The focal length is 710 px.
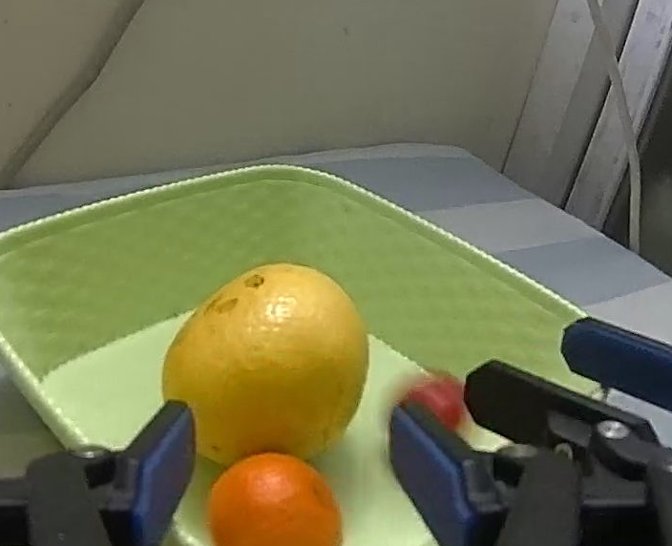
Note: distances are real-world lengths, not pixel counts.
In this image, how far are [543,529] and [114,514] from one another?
0.060 m

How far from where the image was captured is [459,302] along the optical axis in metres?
0.274

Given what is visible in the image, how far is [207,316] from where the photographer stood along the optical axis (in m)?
0.197

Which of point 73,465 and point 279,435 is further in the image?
point 279,435

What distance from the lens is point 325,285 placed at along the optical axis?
0.205 m

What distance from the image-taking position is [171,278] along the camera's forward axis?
274 mm

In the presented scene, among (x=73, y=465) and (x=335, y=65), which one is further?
(x=335, y=65)

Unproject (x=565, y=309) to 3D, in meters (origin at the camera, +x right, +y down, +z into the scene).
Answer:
(0.083, 0.013, 0.247)

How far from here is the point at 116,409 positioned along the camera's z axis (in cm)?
23.0

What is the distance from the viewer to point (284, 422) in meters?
0.188

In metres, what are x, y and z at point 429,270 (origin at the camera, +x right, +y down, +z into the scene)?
(0.037, -0.001, 0.282)

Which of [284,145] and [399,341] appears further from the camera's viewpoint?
[284,145]

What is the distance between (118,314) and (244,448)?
3.78 inches

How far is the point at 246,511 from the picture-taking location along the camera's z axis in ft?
0.519

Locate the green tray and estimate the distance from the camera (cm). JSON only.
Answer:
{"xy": [58, 257], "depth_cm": 23.1}

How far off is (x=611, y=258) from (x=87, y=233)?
319mm

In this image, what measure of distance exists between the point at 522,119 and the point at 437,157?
12.9 centimetres

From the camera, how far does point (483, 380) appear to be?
18.2cm
